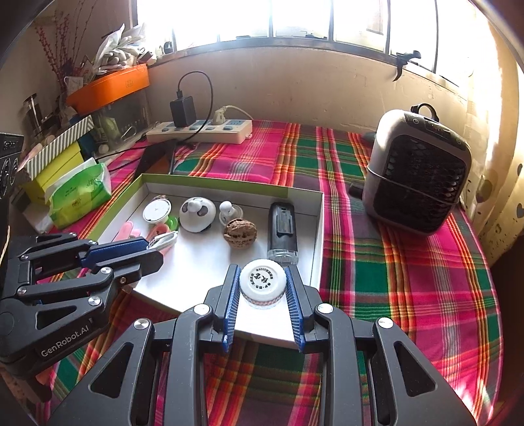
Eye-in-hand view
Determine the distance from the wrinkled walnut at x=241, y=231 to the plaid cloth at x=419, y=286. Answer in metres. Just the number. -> 0.195
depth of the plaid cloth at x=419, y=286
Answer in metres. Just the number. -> 0.154
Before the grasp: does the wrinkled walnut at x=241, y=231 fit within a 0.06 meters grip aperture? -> yes
